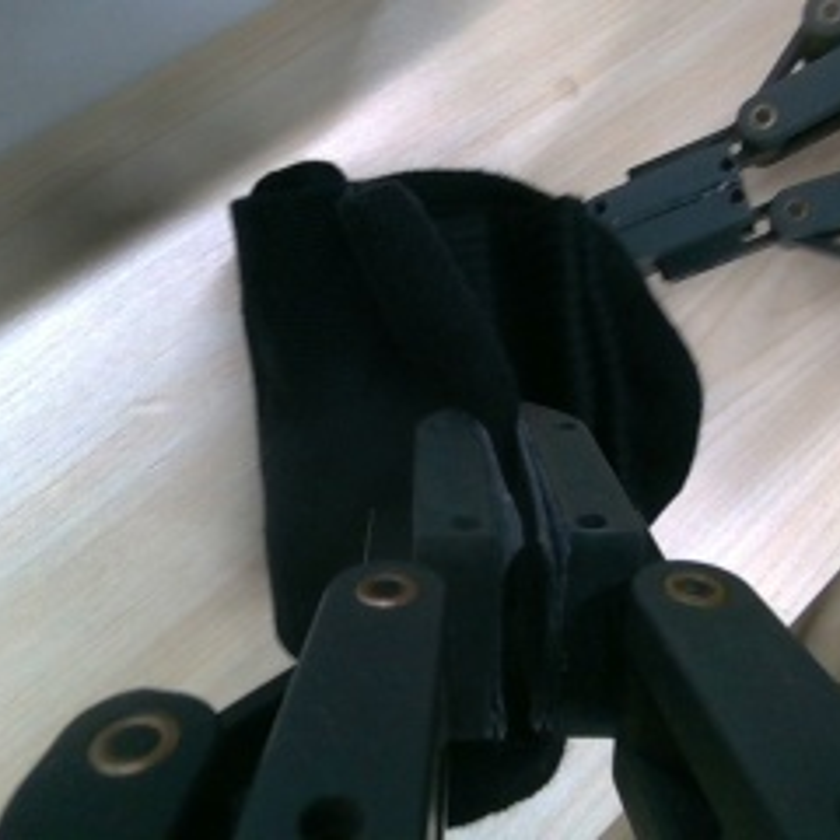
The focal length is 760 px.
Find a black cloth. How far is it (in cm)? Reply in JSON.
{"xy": [442, 288], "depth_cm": 10.8}
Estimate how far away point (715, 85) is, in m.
0.205
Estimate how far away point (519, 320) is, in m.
0.154
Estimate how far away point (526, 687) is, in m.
0.087
